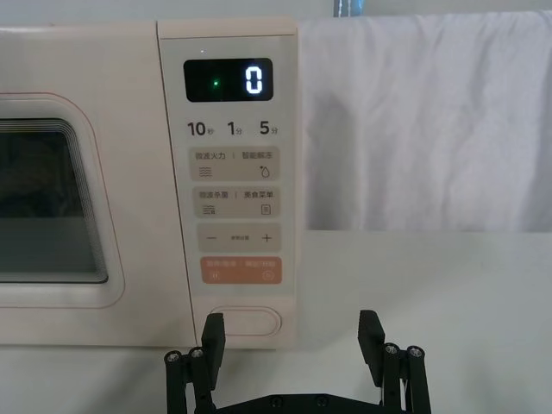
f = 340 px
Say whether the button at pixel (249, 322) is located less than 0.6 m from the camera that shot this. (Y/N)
Y
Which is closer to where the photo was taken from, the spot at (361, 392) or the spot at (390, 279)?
The closer one is the spot at (361, 392).
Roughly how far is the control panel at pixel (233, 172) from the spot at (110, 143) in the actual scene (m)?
Somewhere around 0.080 m.
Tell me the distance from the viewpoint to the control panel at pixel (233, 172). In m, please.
Somewhere near 0.219 m.
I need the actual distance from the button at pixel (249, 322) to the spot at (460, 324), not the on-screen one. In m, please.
Close to 0.204 m.
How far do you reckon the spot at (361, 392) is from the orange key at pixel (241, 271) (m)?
Best guess: 0.129 m.
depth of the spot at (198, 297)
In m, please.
I'd say 0.256 m.
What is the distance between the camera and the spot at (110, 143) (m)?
The depth is 0.216 m.
